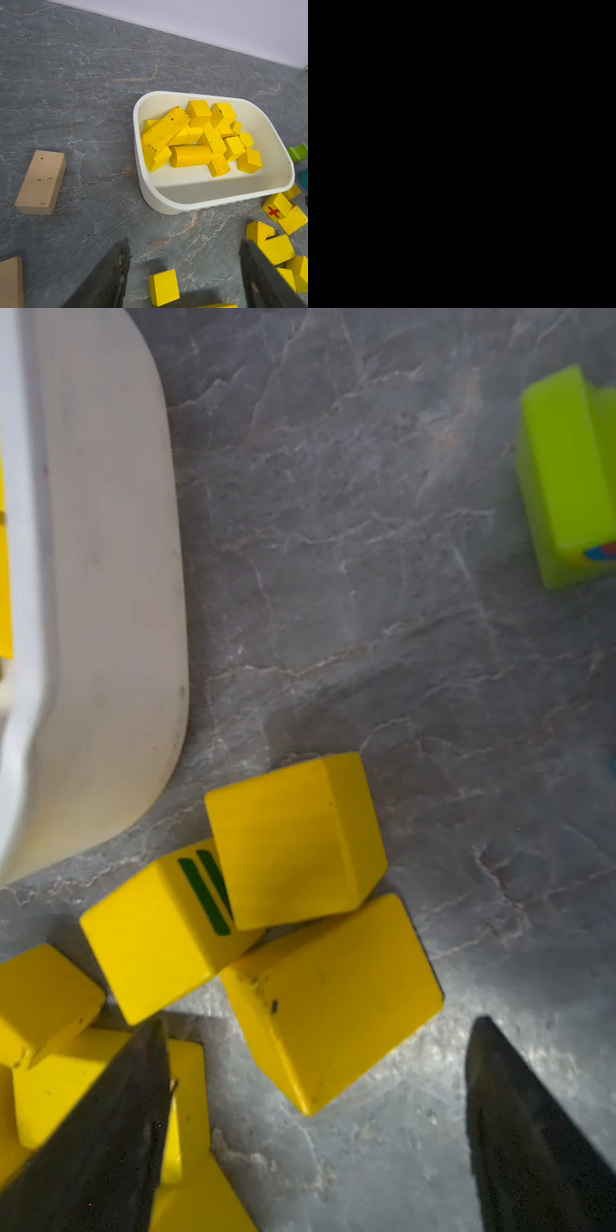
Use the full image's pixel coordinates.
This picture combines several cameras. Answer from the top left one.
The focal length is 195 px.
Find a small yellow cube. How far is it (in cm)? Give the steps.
Position in the image: (163, 287)
Edges: (150, 291), (177, 285)
Apparent size = sqrt((177 - 150)^2 + (291 - 285)^2) = 28 px
True size: about 2.9 cm
Depth = focal length * true size / apparent size = 195 * 2.9 / 28 = 20.2 cm
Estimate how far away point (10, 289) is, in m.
0.167
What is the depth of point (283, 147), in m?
0.325
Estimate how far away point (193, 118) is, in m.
0.303
